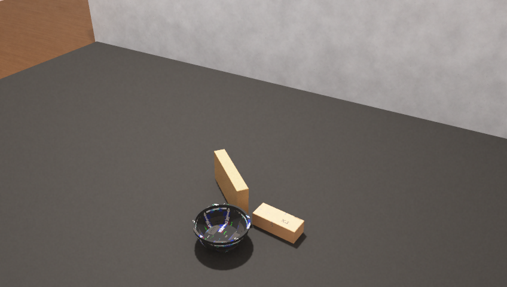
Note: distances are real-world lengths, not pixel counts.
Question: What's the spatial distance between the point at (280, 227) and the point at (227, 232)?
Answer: 0.090 m.

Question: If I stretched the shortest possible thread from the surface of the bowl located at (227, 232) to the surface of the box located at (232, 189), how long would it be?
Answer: 0.008 m.

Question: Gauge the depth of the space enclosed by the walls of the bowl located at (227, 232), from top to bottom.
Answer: 0.033 m.

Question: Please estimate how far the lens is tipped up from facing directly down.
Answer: 58 deg.

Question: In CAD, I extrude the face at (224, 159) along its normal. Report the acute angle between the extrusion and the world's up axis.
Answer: 0 deg.

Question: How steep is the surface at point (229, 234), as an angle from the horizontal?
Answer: 0 deg.

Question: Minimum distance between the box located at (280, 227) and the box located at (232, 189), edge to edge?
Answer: 0.016 m.

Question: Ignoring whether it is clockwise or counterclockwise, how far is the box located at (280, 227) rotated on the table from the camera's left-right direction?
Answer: 34 deg.

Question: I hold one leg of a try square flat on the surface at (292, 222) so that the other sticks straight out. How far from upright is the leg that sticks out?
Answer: 0 deg.

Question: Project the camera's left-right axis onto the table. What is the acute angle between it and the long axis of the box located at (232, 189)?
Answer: 69 deg.

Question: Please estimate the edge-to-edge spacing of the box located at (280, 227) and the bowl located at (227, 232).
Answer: 0.019 m.

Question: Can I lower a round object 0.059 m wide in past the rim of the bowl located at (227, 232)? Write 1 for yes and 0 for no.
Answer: 1

